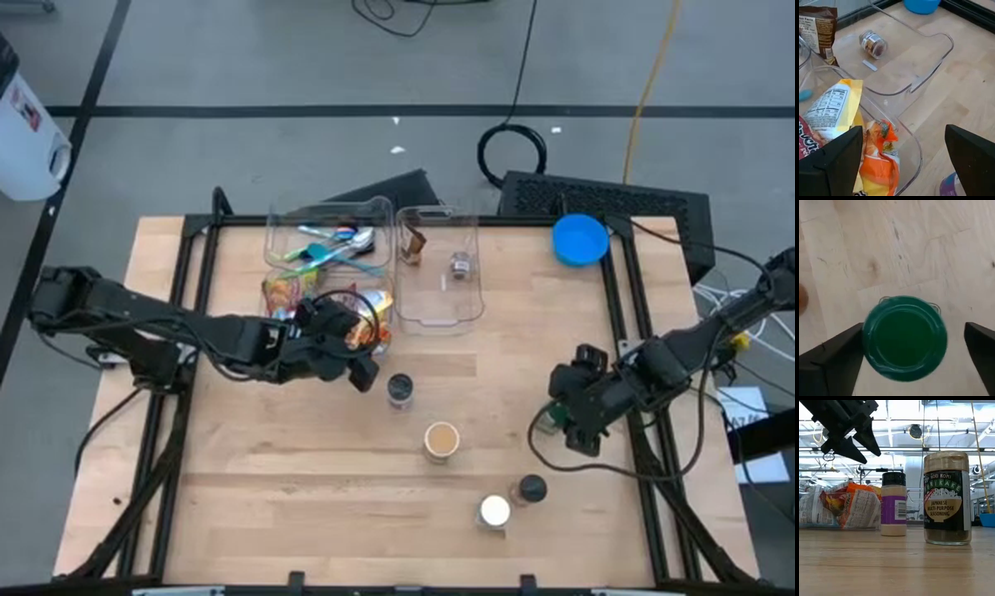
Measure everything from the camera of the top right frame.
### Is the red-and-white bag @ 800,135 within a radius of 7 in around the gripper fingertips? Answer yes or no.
yes

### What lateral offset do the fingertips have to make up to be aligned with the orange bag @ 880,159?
16 mm left

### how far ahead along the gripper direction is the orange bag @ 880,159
42 mm

